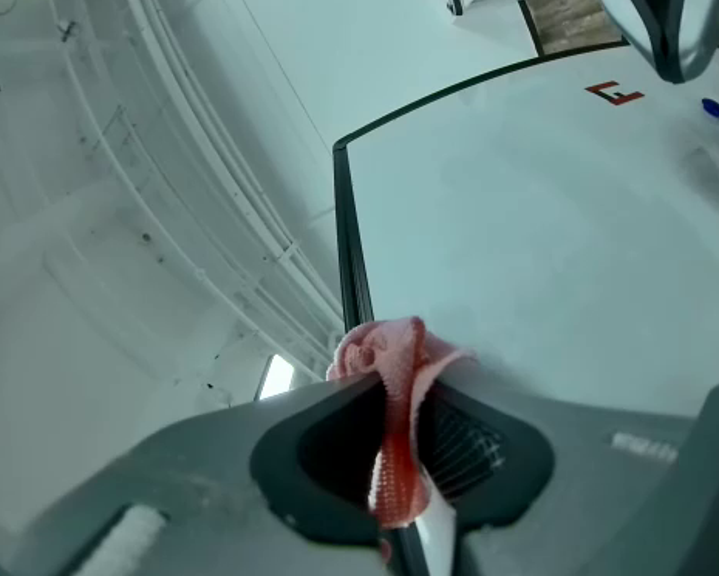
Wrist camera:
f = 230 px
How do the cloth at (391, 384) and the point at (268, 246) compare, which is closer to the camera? The cloth at (391, 384).
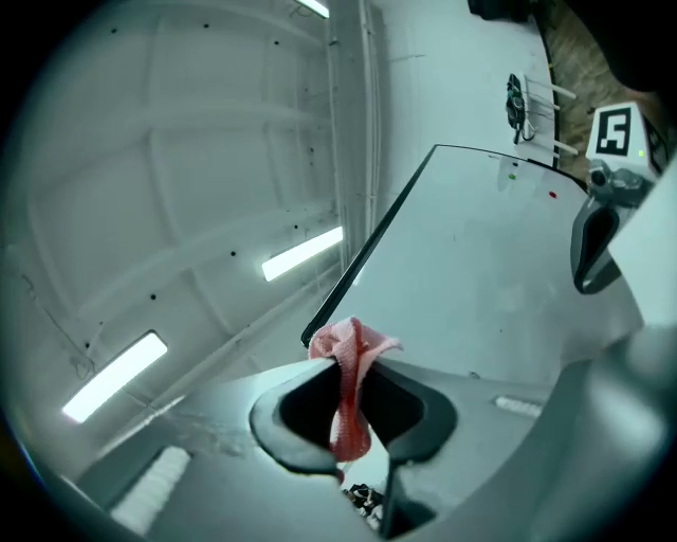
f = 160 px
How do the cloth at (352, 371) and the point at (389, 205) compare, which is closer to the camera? The cloth at (352, 371).
